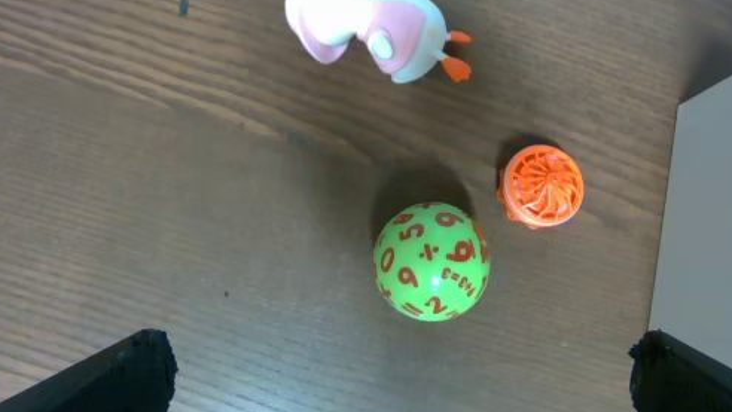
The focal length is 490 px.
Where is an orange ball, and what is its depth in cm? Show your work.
Pixel: (543, 185)
Edge pixels: (500, 186), (583, 186)
Span in pixels = 583 - 500 = 83 px
True span ≈ 5.4 cm
Depth = focal length · true span / span in pixels = 490 · 5.4 / 83 = 31.9 cm
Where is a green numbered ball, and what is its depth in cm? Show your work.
Pixel: (433, 264)
Edge pixels: (422, 202), (441, 321)
Span in pixels = √((441 - 422)² + (321 - 202)²) = 121 px
True span ≈ 6.4 cm
Depth = focal length · true span / span in pixels = 490 · 6.4 / 121 = 25.9 cm
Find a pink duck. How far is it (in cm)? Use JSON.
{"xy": [360, 33], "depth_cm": 29.9}
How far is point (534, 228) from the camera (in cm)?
32.2
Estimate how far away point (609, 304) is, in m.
0.317
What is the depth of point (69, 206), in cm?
29.3
